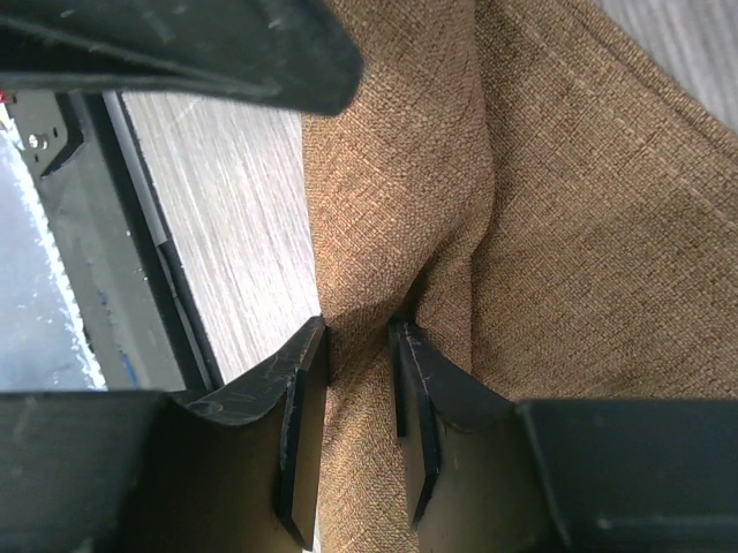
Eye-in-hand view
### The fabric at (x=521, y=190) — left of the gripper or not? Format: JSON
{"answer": false}

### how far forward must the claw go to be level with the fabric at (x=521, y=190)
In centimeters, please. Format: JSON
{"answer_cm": 1.6}

